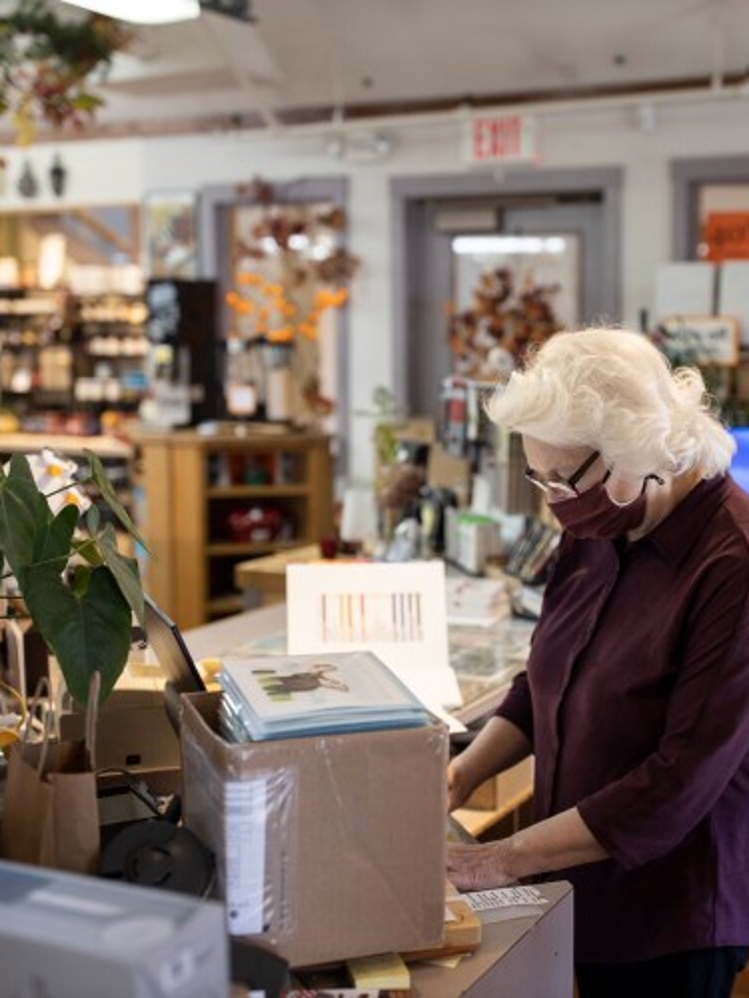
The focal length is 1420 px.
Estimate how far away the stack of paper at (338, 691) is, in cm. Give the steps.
Edge pixels: (219, 716), (426, 707)
True span ≈ 22.2 cm
Apparent span = sqrt((426 - 219)^2 + (716 - 707)^2) = 207 px
Distance from the camera = focal length * true span / apparent span = 1420 * 22.2 / 207 = 152.3 cm
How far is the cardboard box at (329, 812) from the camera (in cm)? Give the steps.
Edge pixels: (184, 817), (448, 817)
True span ≈ 27.1 cm
Apparent span = 448 - 184 = 264 px
Distance from the camera = focal length * true span / apparent span = 1420 * 27.1 / 264 = 145.8 cm
